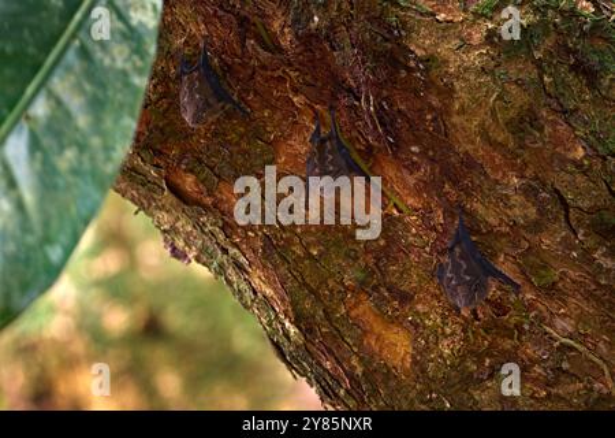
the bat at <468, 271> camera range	70.2 cm
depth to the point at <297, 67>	69.4 cm
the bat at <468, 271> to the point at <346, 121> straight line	10.9 cm
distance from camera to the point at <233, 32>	69.4 cm
